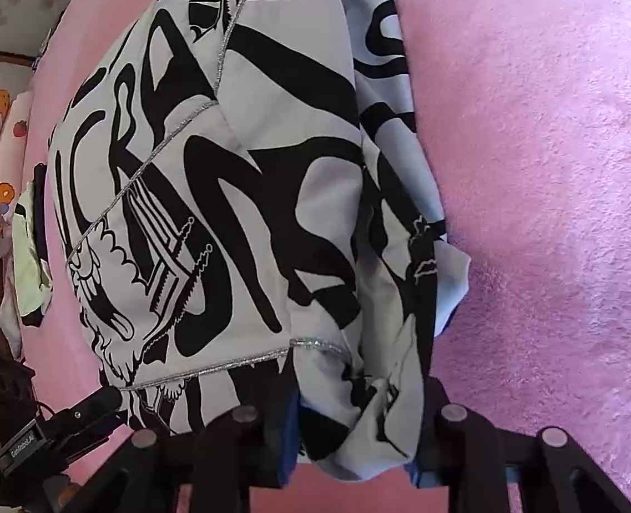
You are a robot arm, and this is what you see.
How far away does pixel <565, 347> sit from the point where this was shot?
11.6 centimeters
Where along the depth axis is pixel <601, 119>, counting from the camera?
10.1 centimeters
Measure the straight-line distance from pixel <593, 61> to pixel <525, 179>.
7.2 centimeters
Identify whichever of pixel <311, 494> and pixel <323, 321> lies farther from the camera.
pixel <311, 494>
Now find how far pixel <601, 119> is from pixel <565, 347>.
10.4 centimeters
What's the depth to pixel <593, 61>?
9.8 centimeters
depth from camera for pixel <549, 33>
10.7 centimeters
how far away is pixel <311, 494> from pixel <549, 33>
31.6 centimeters
